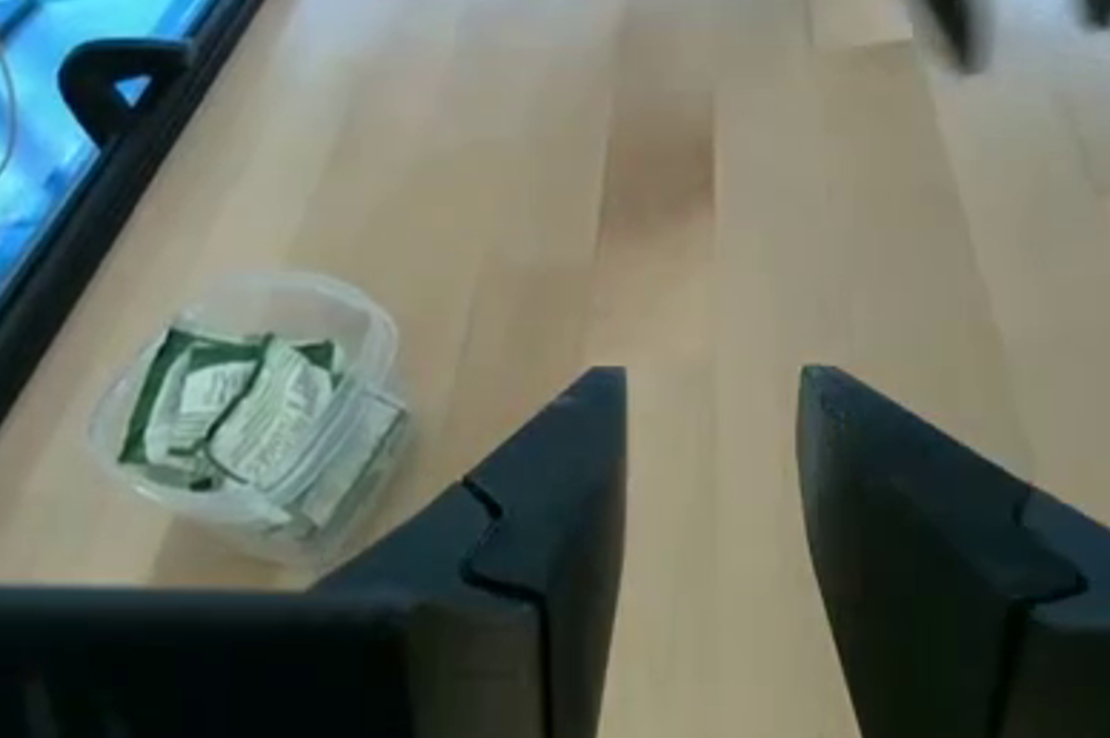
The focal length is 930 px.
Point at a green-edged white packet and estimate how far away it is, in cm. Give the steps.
Position in the image: (264, 436)
Endpoints: (236, 478), (310, 363)
Apparent span = sqrt((310 - 236)^2 + (478 - 363)^2) = 137 px
Real span ≈ 3.9 cm
Distance = focal length * real span / apparent span = 930 * 3.9 / 137 = 26.5 cm
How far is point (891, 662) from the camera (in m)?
0.075
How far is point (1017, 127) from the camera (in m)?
0.378
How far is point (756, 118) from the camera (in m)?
0.414
